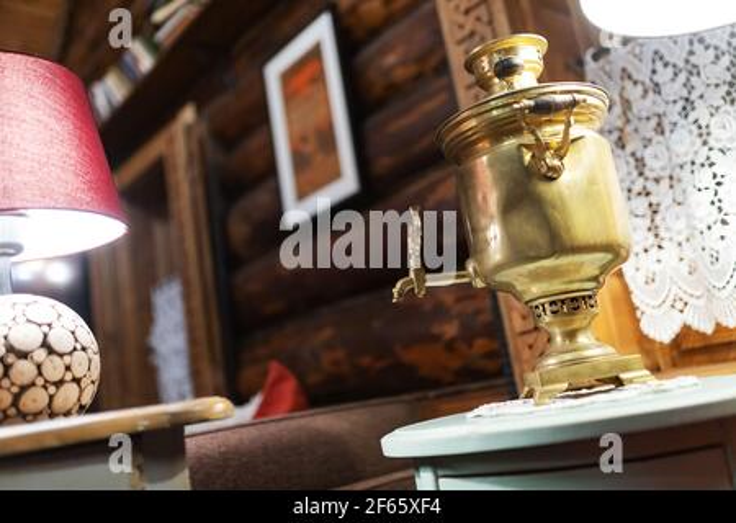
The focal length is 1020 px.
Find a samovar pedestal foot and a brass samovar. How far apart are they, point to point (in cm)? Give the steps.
Samovar pedestal foot: at (584, 376), depth ≈ 128.4 cm
Brass samovar: at (538, 208), depth ≈ 126.9 cm
Offset in the image plane ≈ 22.0 cm
Depth offset = 128.4 − 126.9 = 1.5 cm
Straight-line distance = √(offset in the image plane² + depth offset²) = √(22.0² + 1.5²) = 22.1 cm
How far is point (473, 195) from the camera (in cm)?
134.0
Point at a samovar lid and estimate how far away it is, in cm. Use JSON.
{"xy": [512, 95], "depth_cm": 129.3}
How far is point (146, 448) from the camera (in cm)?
104.4
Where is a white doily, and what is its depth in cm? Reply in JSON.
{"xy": [584, 397], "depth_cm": 124.1}
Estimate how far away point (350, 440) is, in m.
1.86
